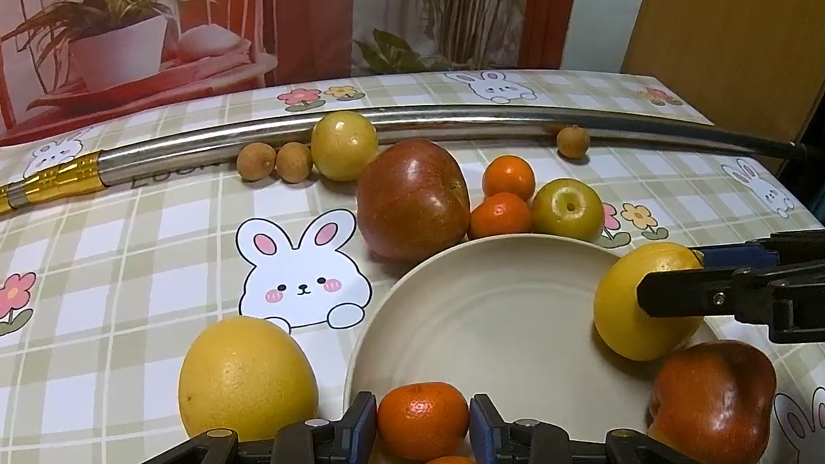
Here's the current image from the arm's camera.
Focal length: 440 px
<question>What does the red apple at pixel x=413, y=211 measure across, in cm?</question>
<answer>I'd put it at 6.1 cm.</answer>
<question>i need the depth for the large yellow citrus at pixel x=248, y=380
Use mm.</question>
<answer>Roughly 142 mm from the viewpoint.</answer>
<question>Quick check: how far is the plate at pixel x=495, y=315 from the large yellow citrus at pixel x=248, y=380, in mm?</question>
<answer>Around 129 mm.</answer>
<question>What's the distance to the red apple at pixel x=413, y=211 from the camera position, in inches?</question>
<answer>The red apple at pixel x=413, y=211 sits about 8.3 in away.</answer>
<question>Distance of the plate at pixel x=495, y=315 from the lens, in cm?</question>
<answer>Close to 22.4 cm.</answer>
